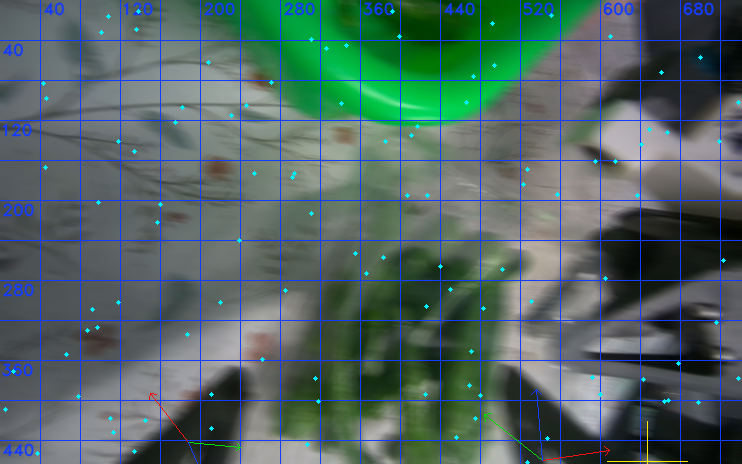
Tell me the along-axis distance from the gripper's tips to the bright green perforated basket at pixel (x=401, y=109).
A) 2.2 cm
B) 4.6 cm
A)
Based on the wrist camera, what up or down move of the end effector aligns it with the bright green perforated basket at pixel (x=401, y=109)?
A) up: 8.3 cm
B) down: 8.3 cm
A)
